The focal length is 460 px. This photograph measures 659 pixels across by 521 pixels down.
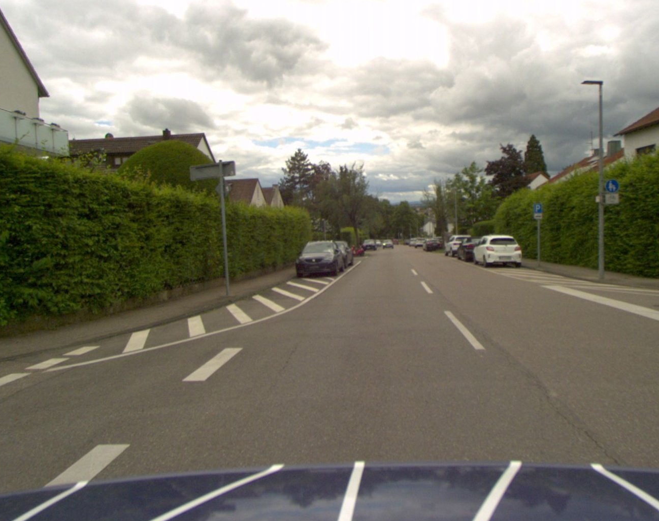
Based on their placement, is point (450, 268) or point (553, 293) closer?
point (553, 293)

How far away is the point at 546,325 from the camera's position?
7.92 m

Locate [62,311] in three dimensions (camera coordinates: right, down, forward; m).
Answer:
(-4.71, 0.88, 8.69)

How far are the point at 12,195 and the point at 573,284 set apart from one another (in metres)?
14.9

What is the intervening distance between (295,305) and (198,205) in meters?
4.45

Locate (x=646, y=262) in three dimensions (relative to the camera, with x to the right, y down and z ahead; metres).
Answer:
(9.97, 0.05, 13.79)

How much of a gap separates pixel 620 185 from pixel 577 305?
7693 millimetres

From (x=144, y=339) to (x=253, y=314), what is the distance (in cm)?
275

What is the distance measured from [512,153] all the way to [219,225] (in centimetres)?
5412

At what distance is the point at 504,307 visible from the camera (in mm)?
10005

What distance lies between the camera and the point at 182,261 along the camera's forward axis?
1315 cm

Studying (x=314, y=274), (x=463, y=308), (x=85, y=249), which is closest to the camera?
(x=85, y=249)

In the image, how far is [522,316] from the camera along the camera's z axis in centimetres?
887

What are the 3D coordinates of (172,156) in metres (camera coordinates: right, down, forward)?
(-4.98, -3.38, 15.15)

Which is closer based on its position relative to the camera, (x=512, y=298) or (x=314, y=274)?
(x=512, y=298)

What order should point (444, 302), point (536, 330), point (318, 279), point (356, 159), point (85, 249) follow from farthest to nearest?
point (356, 159) > point (318, 279) > point (444, 302) > point (85, 249) > point (536, 330)

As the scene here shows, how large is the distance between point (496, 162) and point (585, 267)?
4416 cm

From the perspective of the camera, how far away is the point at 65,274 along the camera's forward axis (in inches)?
343

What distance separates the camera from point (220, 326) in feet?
30.6

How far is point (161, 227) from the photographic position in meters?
11.8

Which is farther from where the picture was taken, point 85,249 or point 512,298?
point 512,298

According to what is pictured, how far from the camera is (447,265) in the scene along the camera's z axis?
25138 mm

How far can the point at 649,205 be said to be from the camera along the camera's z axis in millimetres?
13502
